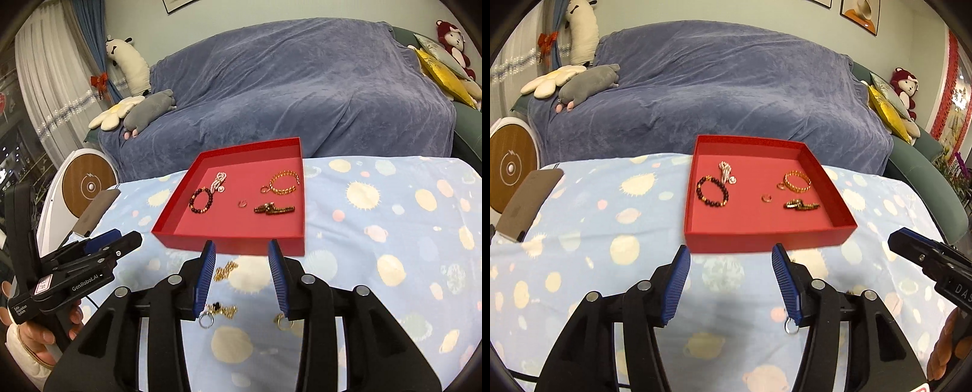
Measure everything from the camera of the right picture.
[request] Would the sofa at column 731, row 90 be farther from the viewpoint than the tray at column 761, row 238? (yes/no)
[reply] yes
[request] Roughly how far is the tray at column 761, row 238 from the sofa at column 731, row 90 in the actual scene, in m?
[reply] 0.844 metres
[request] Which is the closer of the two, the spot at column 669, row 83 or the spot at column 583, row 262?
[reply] the spot at column 583, row 262
